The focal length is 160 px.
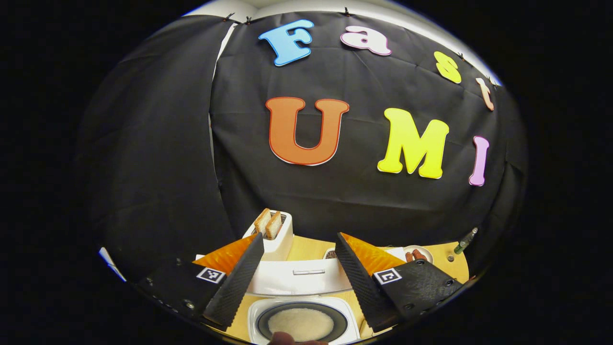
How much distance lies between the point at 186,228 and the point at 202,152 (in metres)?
0.39

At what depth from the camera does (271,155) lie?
1.950ft

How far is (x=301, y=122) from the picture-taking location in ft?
1.76

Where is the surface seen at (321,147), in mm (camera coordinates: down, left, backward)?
(-113, -58, -558)

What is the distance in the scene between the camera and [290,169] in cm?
60.3

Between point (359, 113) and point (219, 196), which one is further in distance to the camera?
point (219, 196)

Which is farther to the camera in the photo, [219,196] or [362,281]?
[219,196]

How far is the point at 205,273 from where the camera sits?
5.9cm

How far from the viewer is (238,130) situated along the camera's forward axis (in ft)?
1.86

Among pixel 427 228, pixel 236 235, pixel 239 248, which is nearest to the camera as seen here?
pixel 239 248

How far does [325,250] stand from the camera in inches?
20.81

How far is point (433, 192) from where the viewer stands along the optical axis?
0.52m

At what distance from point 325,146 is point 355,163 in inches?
5.29

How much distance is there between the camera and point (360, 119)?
49.9cm

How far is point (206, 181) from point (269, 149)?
12.65 inches

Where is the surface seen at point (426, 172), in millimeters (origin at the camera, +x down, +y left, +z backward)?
(-7, -511, -496)

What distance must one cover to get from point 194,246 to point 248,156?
1.867 feet
